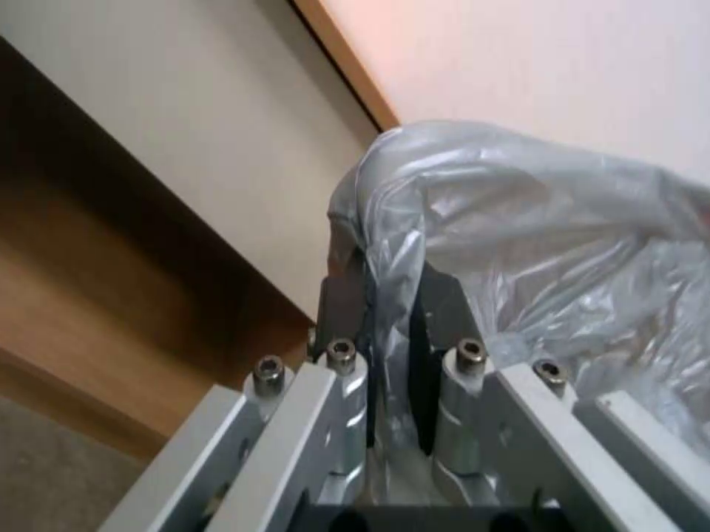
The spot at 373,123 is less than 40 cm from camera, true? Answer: Yep.
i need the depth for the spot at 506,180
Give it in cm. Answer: Around 14.6 cm.
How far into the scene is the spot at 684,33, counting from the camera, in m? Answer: Around 0.624 m.
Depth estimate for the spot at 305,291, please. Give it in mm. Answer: Around 340 mm.
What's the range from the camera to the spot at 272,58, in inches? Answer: Around 9.9 in.
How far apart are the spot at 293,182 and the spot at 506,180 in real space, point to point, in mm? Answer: Around 187 mm.
